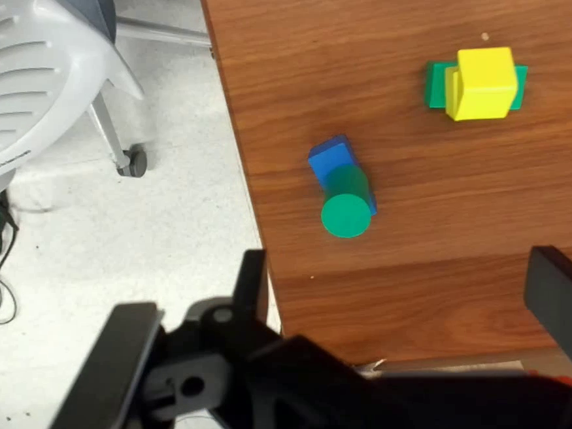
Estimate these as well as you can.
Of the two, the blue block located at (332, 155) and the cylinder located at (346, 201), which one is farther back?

Out of the blue block located at (332, 155) and the cylinder located at (346, 201), the one further from the camera is the blue block.

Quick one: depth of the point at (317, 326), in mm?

The camera sees the point at (317, 326) at a depth of 425 mm.

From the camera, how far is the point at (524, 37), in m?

Measured from the camera, the point at (524, 37) is 0.313 m away.

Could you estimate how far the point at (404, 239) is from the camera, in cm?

The camera is separated from the point at (404, 239) by 38.3 cm.

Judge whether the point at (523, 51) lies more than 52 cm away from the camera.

no

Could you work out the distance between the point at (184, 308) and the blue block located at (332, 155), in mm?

The distance of the point at (184, 308) from the blue block located at (332, 155) is about 1114 mm.

